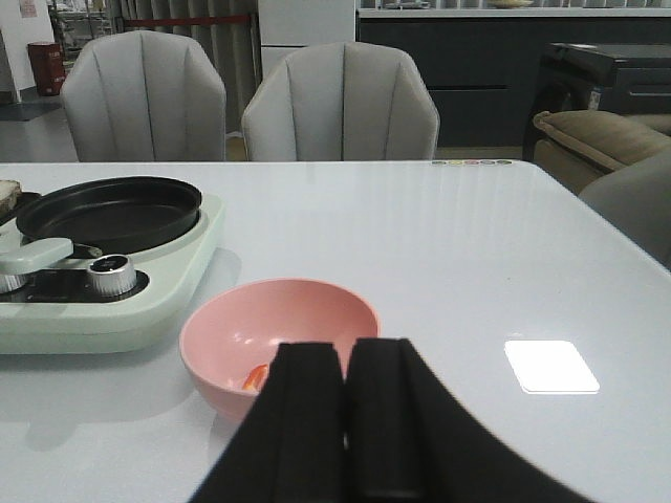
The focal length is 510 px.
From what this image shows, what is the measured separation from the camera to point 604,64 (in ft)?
5.465

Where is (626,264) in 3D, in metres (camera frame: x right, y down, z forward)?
(0.317, 0.027, 0.562)

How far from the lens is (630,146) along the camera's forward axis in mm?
1270

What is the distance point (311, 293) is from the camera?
0.401m

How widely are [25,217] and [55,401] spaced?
0.645 feet

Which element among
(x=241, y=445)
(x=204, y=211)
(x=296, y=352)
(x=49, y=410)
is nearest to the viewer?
(x=241, y=445)

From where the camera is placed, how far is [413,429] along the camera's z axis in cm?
8.7

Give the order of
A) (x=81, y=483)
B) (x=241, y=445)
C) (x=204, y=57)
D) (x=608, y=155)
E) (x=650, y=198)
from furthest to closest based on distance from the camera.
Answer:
(x=204, y=57)
(x=608, y=155)
(x=650, y=198)
(x=81, y=483)
(x=241, y=445)

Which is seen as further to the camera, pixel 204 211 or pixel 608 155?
pixel 608 155

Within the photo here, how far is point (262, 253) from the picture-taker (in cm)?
58.5

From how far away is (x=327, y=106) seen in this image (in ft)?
4.360

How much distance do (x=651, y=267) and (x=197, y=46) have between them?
1539 mm

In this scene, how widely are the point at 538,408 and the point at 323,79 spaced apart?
1104 mm

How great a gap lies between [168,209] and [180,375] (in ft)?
0.714

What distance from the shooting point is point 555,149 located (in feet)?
5.074

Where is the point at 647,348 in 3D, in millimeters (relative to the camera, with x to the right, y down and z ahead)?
(257, 89, 426)

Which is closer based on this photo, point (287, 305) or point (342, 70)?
point (287, 305)

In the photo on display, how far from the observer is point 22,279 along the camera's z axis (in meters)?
0.393

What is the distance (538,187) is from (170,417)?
63.2 centimetres

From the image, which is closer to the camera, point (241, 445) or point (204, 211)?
point (241, 445)

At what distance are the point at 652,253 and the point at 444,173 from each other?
0.313 metres

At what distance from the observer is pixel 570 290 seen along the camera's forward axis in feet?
1.676

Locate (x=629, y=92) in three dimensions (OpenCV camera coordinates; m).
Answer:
(0.916, -0.453, 1.607)
